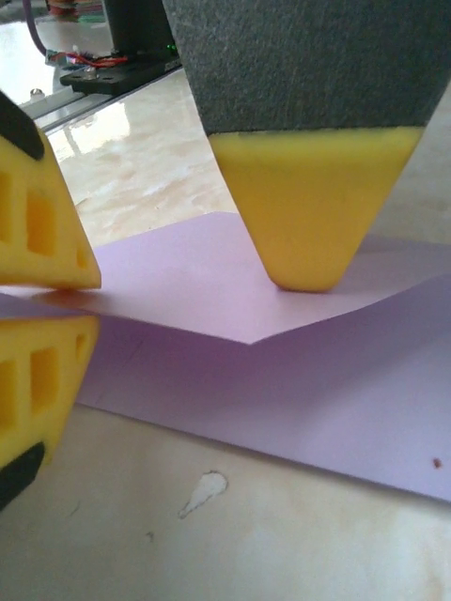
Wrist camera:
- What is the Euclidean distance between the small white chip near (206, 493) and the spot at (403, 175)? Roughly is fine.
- 0.17 m
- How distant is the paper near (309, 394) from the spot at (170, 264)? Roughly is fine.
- 0.07 m
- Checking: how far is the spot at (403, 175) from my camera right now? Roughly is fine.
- 0.18 m
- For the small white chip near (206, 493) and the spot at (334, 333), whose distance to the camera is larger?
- The spot at (334, 333)
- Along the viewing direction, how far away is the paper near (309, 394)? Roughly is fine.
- 0.09 m
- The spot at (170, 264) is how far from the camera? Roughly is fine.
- 0.13 m
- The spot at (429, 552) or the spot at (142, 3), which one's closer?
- The spot at (429, 552)
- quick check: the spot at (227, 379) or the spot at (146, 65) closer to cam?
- The spot at (227, 379)
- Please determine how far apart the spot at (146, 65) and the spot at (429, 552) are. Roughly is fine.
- 0.41 m
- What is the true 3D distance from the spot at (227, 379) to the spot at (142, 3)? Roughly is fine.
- 0.37 m
